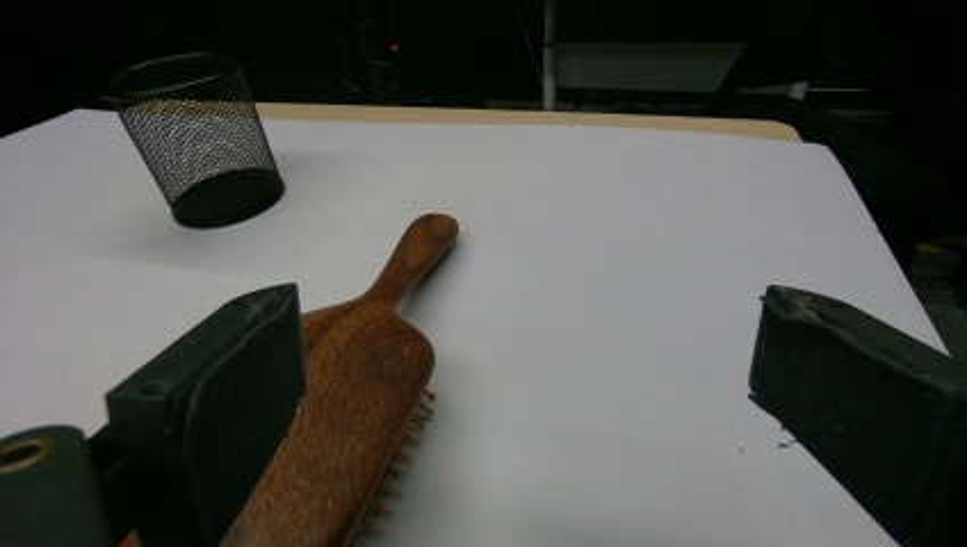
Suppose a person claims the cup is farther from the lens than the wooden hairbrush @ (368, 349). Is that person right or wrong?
Right

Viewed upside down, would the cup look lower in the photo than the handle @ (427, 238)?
Yes

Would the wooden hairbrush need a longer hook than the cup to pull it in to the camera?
No

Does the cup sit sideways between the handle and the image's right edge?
No

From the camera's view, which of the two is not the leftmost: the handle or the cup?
The handle

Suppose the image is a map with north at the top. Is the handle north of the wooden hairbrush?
Yes

